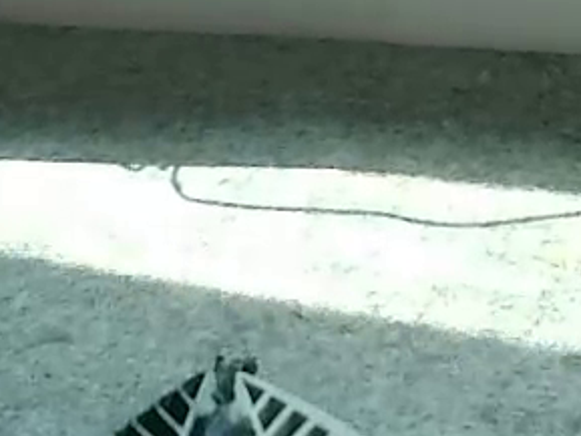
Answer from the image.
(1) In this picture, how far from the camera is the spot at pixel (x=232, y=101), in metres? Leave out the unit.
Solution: 0.425
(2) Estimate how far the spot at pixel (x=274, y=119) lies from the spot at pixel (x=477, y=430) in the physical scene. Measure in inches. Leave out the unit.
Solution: 7.6
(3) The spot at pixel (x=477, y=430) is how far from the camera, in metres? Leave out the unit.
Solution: 0.265
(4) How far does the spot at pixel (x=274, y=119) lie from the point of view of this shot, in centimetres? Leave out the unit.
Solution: 41.2
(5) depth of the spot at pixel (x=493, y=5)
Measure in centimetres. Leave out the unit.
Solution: 44.9
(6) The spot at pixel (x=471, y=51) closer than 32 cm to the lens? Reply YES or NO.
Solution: NO
